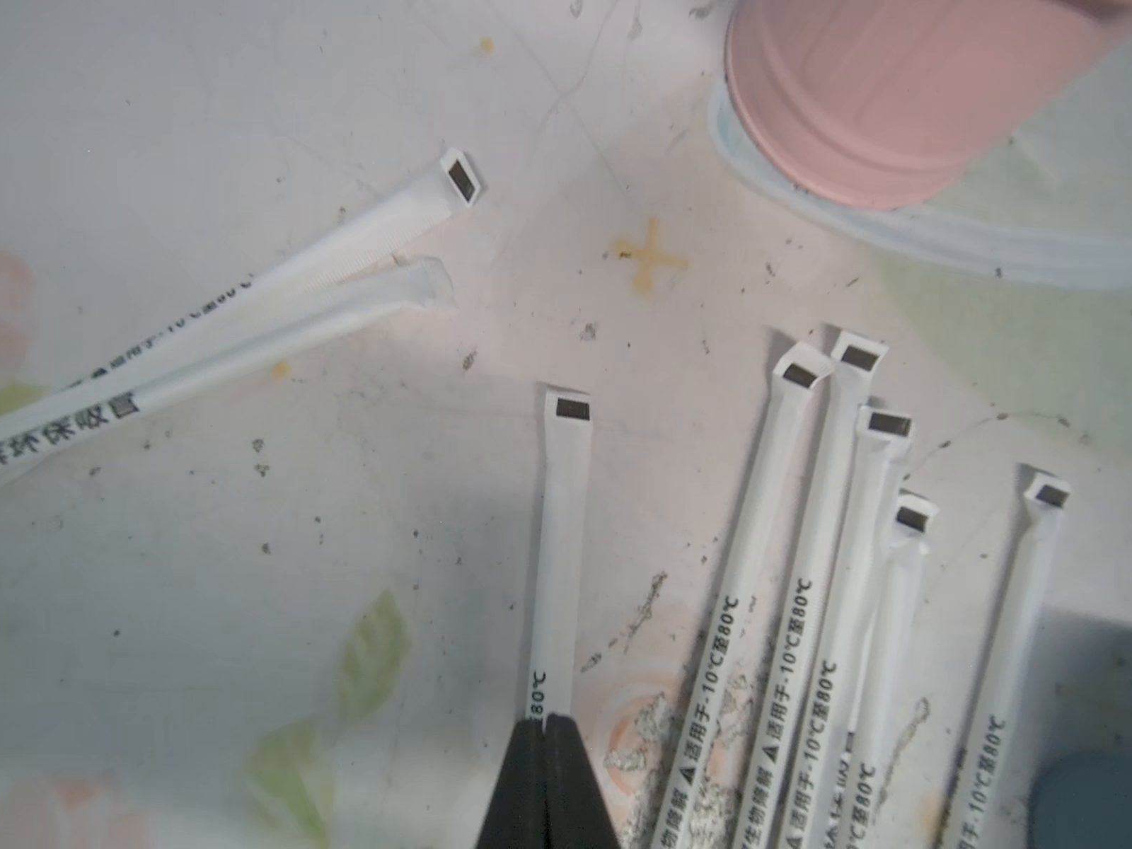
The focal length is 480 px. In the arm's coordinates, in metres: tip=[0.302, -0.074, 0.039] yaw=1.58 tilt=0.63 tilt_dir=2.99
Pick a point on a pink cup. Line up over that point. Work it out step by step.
Pink cup: at (881, 93)
Going straight down, the gripper lands at: (529, 677)
Error right in the image ≈ 0.085 m
Error up in the image ≈ 0.137 m
Image right, in the arm's axes = (cos(yaw), sin(yaw)) = (cos(1.58), sin(1.58)) = (-0.009, 1.000)
Image up, in the arm's axes = (-sin(yaw), cos(yaw)) = (-1.000, -0.009)
Move = error right × image right + error up × image up = 0.085 × (-0.009, 1.000) + 0.137 × (-1.000, -0.009) = (-0.138, 0.084) m
New position = tip + move = (0.302, -0.074) + (-0.138, 0.084) = (0.164, 0.010) m
Distance to move = √((-0.138)² + 0.084²) = 0.162 m
Lined up before moving (within 0.02 m)? 0.162 ≥ 0.02, so no
